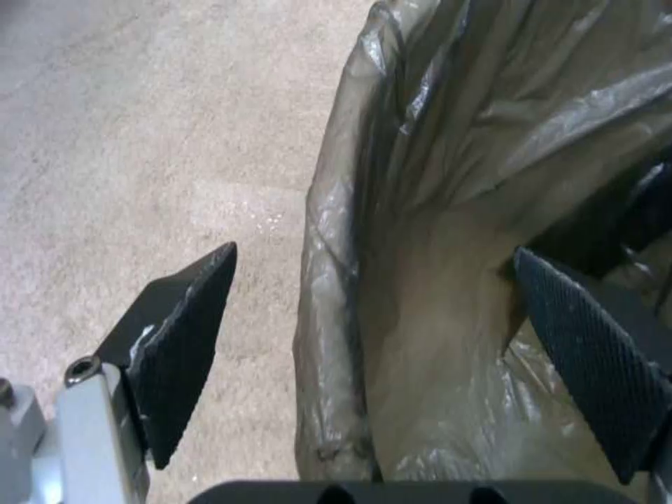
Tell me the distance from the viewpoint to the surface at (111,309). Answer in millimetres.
about 282mm
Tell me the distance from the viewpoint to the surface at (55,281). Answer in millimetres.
about 288mm
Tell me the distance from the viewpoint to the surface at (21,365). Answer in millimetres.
about 262mm
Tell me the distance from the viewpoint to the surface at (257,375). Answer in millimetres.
about 270mm
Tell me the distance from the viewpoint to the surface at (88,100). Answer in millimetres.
about 360mm
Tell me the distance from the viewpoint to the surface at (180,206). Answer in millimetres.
about 322mm
